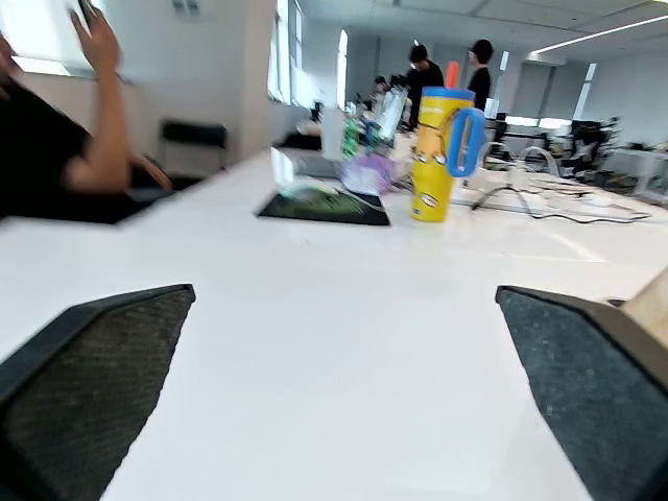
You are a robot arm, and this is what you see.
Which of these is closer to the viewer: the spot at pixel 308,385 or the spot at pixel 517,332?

The spot at pixel 517,332.

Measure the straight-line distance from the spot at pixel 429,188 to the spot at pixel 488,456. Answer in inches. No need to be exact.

18 in.

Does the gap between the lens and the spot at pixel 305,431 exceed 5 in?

Yes.

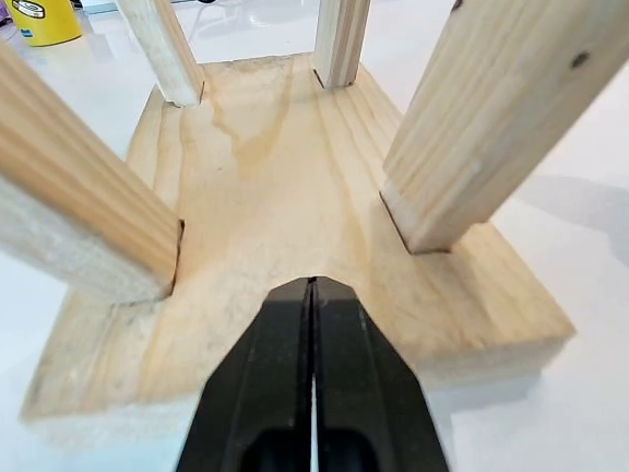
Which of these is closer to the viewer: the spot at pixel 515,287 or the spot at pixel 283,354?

The spot at pixel 283,354.

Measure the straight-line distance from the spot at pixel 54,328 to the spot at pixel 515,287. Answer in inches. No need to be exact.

6 in.

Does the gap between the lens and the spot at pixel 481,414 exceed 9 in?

No.

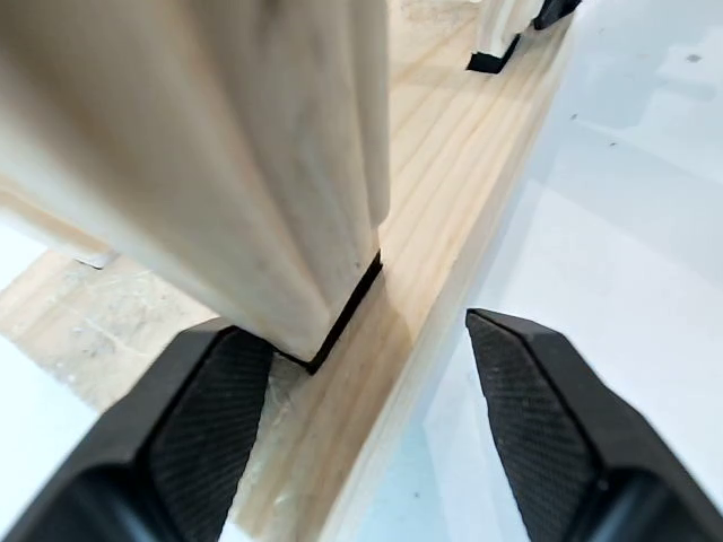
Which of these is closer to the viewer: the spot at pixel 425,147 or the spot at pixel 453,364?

The spot at pixel 453,364.

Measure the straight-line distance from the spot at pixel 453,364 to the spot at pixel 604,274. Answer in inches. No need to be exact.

3 in.

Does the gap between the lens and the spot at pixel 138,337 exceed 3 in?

Yes.

